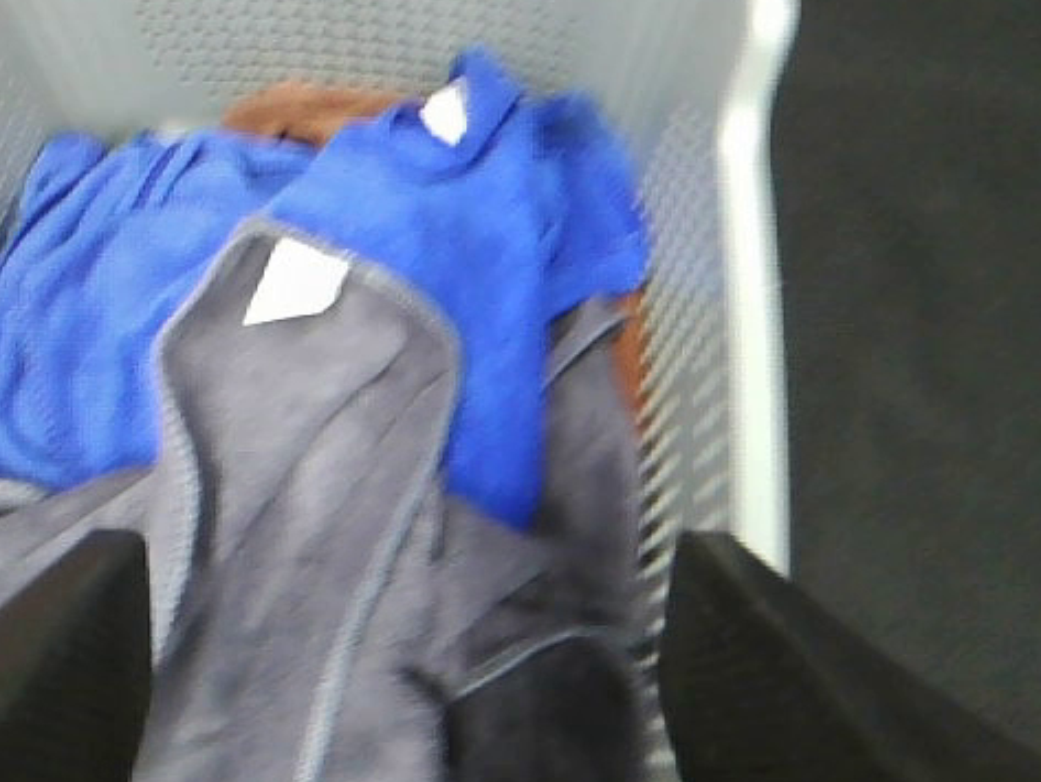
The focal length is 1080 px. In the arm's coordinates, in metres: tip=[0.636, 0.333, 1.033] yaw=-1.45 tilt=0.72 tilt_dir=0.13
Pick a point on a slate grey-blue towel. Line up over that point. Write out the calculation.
Slate grey-blue towel: pixel (335, 617)
Going straight down, the gripper lands at: (399, 685)
Offset right in the image ≈ -0.019 m
Offset up in the image ≈ 0.018 m
Image right, in the arm's axes = (cos(yaw), sin(yaw)) = (cos(-1.45), sin(-1.45)) = (0.121, -0.993)
Image up, in the arm's axes = (-sin(yaw), cos(yaw)) = (0.993, 0.121)
Move = offset right × image right + offset up × image up = -0.019 × (0.121, -0.993) + 0.018 × (0.993, 0.121) = (0.016, 0.021) m
Goal = tip + move = (0.636, 0.333) + (0.016, 0.021) = (0.652, 0.354) m
Distance to move = √(0.016² + 0.021²) = 0.026 m
Already lined up (within 0.02 m)? 0.026 ≥ 0.02, so no
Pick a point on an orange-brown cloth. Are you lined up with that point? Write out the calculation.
Orange-brown cloth: pixel (307, 109)
Going straight down, the gripper lands at: (399, 685)
Offset right in the image ≈ -0.040 m
Offset up in the image ≈ 0.232 m
Image right, in the arm's axes = (cos(yaw), sin(yaw)) = (cos(-1.45), sin(-1.45)) = (0.121, -0.993)
Image up, in the arm's axes = (-sin(yaw), cos(yaw)) = (0.993, 0.121)
Move = offset right × image right + offset up × image up = -0.040 × (0.121, -0.993) + 0.232 × (0.993, 0.121) = (0.226, 0.068) m
Goal = tip + move = (0.636, 0.333) + (0.226, 0.068) = (0.862, 0.401) m
Distance to move = √(0.226² + 0.068²) = 0.236 m
Lined up (within 0.02 m)? 0.236 ≥ 0.02, so no
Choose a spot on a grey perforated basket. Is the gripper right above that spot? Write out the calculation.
Grey perforated basket: pixel (700, 109)
Going straight down, the gripper lands at: (399, 685)
Offset right in the image ≈ 0.092 m
Offset up in the image ≈ 0.169 m
Image right, in the arm's axes = (cos(yaw), sin(yaw)) = (cos(-1.45), sin(-1.45)) = (0.121, -0.993)
Image up, in the arm's axes = (-sin(yaw), cos(yaw)) = (0.993, 0.121)
Move = offset right × image right + offset up × image up = 0.092 × (0.121, -0.993) + 0.169 × (0.993, 0.121) = (0.179, -0.071) m
Goal = tip + move = (0.636, 0.333) + (0.179, -0.071) = (0.815, 0.262) m
Distance to move = √(0.179² + (-0.071)²) = 0.193 m
Lined up (within 0.02 m)? 0.193 ≥ 0.02, so no
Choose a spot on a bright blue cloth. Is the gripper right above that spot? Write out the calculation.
Bright blue cloth: pixel (436, 230)
Going straight down, the gripper lands at: (399, 685)
Offset right in the image ≈ 0.012 m
Offset up in the image ≈ 0.157 m
Image right, in the arm's axes = (cos(yaw), sin(yaw)) = (cos(-1.45), sin(-1.45)) = (0.121, -0.993)
Image up, in the arm's axes = (-sin(yaw), cos(yaw)) = (0.993, 0.121)
Move = offset right × image right + offset up × image up = 0.012 × (0.121, -0.993) + 0.157 × (0.993, 0.121) = (0.157, 0.007) m
Goal = tip + move = (0.636, 0.333) + (0.157, 0.007) = (0.793, 0.340) m
Distance to move = √(0.157² + 0.007²) = 0.157 m
Lined up (within 0.02 m)? 0.157 ≥ 0.02, so no
